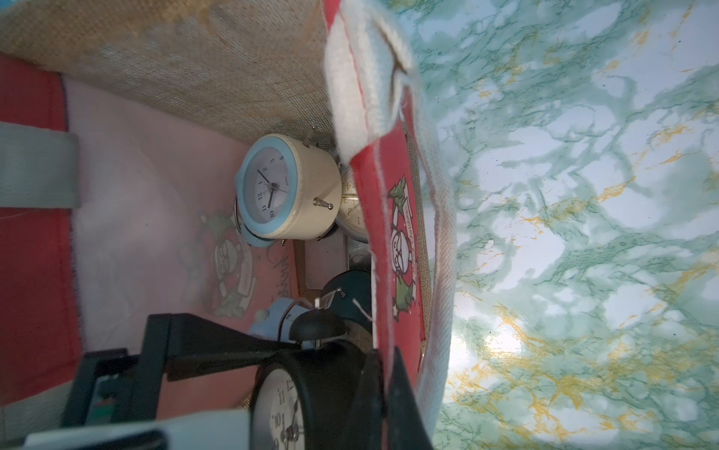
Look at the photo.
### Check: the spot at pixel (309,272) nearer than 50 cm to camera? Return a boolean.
true

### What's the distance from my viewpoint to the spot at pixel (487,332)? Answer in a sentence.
Measured from the camera, the spot at pixel (487,332) is 28.4 cm away.

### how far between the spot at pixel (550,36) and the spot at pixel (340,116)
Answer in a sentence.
Between the spot at pixel (550,36) and the spot at pixel (340,116), the distance is 31.5 cm.

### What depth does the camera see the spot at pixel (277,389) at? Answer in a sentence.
In this image, the depth of the spot at pixel (277,389) is roughly 14.5 cm.

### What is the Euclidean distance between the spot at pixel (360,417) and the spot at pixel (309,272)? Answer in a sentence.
The straight-line distance between the spot at pixel (360,417) and the spot at pixel (309,272) is 28.1 cm.

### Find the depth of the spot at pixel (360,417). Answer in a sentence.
Relative to the camera, the spot at pixel (360,417) sits at a depth of 6.4 cm.

